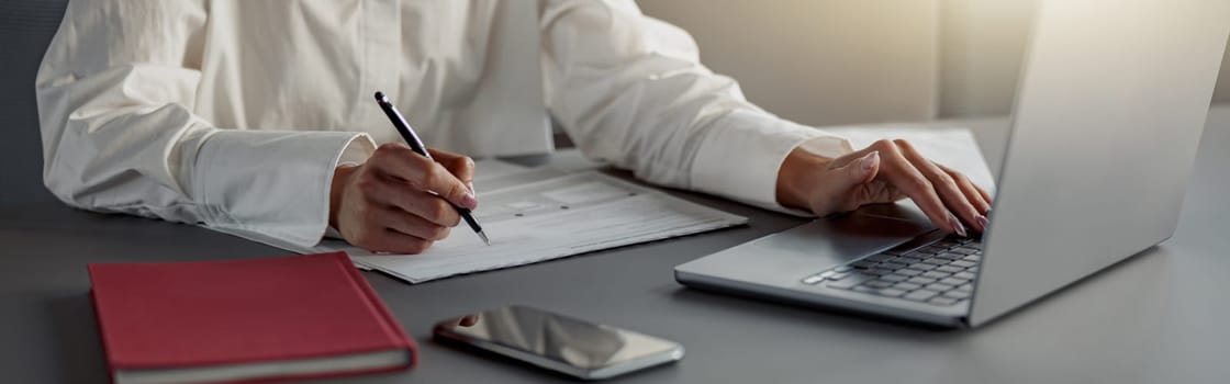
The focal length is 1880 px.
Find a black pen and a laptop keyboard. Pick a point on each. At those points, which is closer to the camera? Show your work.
Black pen: at (422, 151), depth ~ 117.4 cm
Laptop keyboard: at (912, 272), depth ~ 105.6 cm
Comparison: 105.6 < 117.4
Answer: laptop keyboard
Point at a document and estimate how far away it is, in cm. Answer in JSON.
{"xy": [546, 223], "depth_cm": 125.2}
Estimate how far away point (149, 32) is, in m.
1.309
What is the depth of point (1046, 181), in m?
0.958
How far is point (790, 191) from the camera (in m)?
1.329
